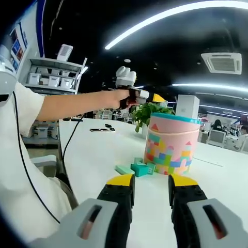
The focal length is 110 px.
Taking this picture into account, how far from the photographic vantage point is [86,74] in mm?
4885

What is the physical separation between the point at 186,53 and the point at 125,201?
2.997 meters

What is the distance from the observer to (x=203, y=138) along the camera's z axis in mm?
2451

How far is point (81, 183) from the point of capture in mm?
238

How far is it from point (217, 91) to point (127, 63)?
13.053 ft

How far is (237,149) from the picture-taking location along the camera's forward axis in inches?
51.88

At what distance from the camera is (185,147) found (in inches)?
11.83

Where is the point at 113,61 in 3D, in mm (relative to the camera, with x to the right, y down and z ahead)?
(-464, -2224, 3423)

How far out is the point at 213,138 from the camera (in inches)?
76.15

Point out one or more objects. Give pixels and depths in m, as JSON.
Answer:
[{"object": "toy bucket", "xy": [169, 150], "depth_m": 0.314}, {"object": "phone", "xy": [100, 129], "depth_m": 0.938}]

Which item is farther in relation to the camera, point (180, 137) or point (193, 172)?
point (193, 172)

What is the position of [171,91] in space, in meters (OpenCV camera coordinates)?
(2.353, -1.710, 4.982)

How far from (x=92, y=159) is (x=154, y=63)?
3483 millimetres

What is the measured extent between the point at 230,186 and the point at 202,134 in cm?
295.8

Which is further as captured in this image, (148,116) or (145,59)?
(145,59)

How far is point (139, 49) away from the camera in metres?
2.478

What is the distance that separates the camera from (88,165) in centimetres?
33.7

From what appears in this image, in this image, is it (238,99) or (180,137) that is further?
(238,99)
